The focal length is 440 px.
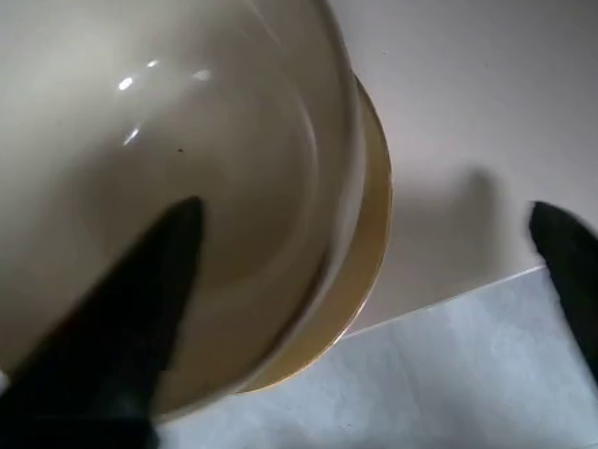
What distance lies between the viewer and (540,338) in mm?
505

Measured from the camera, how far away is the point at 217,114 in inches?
6.54

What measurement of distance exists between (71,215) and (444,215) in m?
0.142

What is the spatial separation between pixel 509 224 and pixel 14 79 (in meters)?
0.179

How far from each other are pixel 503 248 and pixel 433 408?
0.458m

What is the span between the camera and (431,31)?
0.182 m

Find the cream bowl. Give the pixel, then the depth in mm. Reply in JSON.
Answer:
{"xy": [137, 183], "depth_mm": 176}

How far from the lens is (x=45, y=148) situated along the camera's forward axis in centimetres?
16.5

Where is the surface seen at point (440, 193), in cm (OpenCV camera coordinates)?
(5.7, -1.3, 17.6)

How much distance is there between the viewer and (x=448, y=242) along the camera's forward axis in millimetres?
174

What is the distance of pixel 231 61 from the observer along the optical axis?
0.157 m

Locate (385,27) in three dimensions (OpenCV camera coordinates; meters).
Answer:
(0.038, -0.086, 0.191)

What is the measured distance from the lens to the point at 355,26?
0.645 feet

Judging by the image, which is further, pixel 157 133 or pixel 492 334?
pixel 492 334

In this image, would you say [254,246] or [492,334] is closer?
[254,246]

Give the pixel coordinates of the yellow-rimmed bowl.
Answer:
[370, 212]

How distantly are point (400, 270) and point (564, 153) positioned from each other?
77 millimetres

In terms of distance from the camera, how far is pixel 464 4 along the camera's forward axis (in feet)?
0.582
